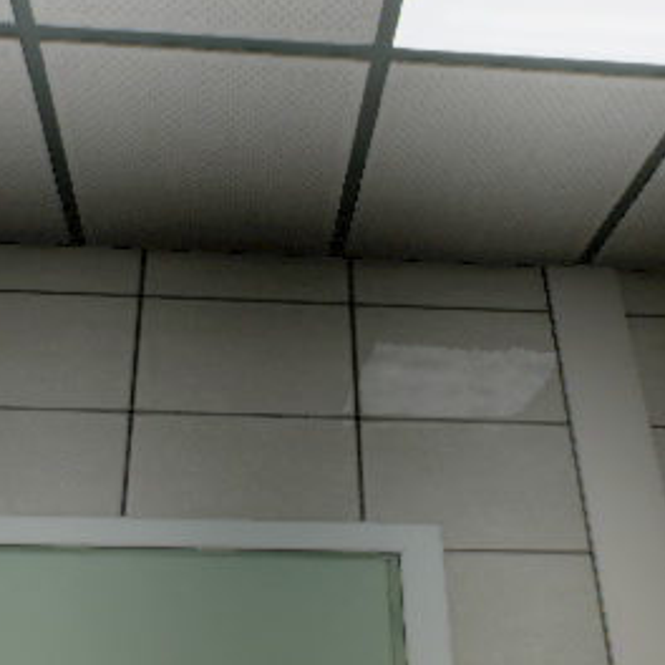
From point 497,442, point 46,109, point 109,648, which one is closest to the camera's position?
point 109,648

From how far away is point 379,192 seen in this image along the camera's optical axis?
116 inches

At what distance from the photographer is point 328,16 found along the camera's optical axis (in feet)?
7.59

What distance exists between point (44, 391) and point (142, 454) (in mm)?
433

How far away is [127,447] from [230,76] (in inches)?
49.5

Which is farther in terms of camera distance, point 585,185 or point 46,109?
point 585,185

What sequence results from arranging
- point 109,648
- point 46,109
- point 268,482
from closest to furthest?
point 109,648 → point 46,109 → point 268,482

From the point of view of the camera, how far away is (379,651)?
8.13 feet

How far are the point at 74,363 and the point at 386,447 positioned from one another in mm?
1173

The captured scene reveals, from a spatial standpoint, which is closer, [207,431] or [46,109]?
[46,109]

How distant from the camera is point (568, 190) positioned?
2.98m

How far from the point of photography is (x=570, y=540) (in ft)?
9.17

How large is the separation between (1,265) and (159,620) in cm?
151

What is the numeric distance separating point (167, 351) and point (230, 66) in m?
1.04

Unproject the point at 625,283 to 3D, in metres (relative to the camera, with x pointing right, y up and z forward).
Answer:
(1.18, 0.18, 3.41)

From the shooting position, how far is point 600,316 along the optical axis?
3.27 metres

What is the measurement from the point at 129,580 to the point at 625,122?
85.0 inches

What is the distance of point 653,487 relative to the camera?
115 inches

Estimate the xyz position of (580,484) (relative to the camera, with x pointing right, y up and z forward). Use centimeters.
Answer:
(87, -56, 289)

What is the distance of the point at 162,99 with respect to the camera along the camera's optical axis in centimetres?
253

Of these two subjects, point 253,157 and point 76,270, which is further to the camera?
point 76,270

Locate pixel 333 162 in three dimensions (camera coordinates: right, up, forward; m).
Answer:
(-0.01, 0.56, 2.80)

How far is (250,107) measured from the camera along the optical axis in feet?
8.45
